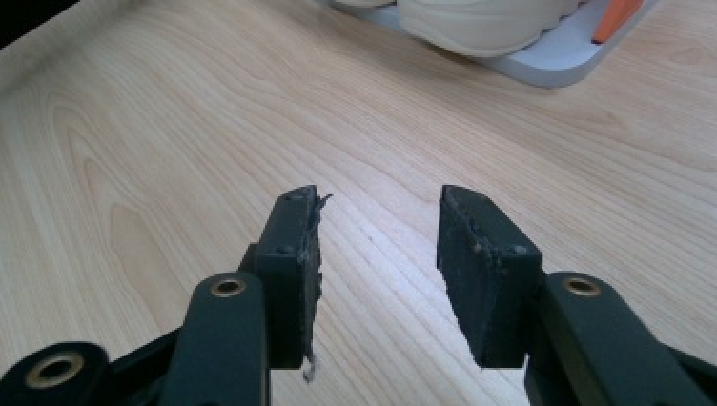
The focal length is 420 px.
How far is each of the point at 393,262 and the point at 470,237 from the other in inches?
4.42

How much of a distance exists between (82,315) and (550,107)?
272mm

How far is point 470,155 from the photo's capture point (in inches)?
8.52

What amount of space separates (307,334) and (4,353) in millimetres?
228

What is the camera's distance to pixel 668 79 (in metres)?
0.21

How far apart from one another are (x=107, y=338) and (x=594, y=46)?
294mm

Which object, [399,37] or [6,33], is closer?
[399,37]

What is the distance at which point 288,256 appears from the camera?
0.07 metres

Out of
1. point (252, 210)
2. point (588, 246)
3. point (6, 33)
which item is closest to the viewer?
point (588, 246)

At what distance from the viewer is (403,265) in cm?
19.1

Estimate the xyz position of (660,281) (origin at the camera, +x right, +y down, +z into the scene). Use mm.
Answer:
(118, 30, 164)

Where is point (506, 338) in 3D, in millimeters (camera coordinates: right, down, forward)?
(28, 25, 78)

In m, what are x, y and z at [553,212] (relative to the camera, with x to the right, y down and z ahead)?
(0.088, 0.004, 0.189)

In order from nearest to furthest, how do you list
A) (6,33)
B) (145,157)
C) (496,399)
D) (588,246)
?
1. (496,399)
2. (588,246)
3. (145,157)
4. (6,33)

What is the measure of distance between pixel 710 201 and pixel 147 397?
0.707ft

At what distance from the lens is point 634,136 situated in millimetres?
201

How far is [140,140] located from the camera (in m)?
0.28

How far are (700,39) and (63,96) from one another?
44.7 cm

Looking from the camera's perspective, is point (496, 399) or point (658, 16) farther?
point (658, 16)

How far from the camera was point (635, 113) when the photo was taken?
208 mm

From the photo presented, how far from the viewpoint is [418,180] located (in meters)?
0.21

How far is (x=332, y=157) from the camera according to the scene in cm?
23.6

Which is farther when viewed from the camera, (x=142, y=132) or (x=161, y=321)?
(x=142, y=132)
